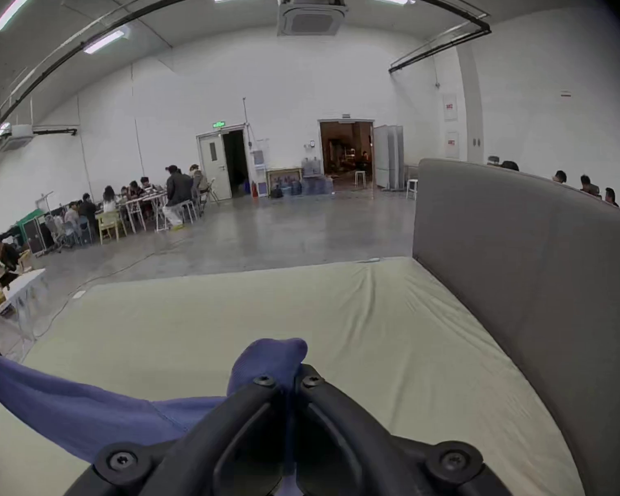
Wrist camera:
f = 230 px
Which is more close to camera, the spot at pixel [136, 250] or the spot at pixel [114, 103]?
spot at pixel [136, 250]
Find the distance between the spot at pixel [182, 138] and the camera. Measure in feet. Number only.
18.5
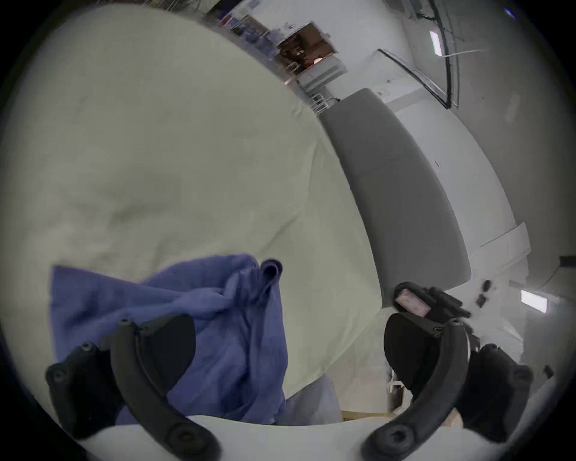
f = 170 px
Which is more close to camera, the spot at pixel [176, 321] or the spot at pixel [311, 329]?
spot at pixel [176, 321]
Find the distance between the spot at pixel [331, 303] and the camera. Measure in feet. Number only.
1.2
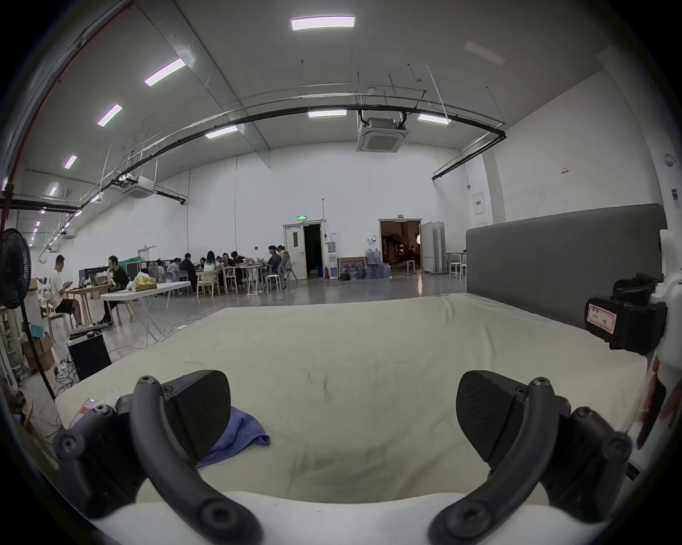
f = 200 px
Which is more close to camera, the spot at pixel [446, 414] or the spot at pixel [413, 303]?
spot at pixel [446, 414]
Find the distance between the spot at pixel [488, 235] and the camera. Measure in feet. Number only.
3.7
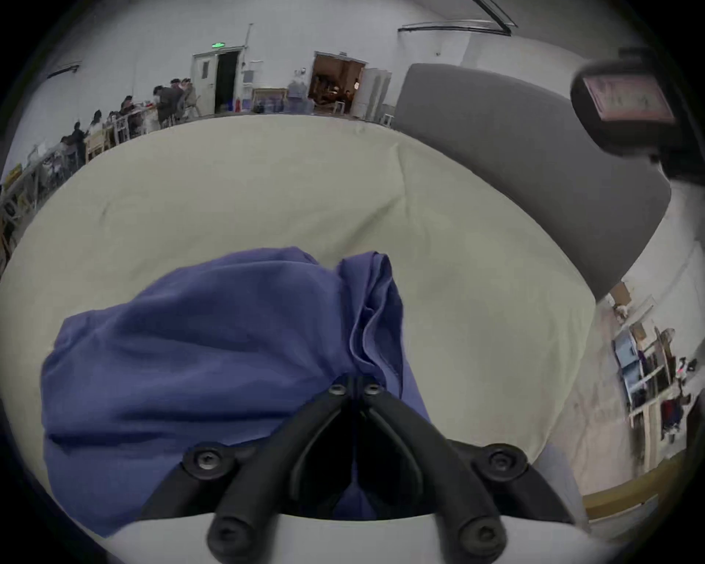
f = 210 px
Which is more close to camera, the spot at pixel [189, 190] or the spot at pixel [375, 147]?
spot at pixel [189, 190]
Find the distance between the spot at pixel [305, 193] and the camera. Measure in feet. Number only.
0.9
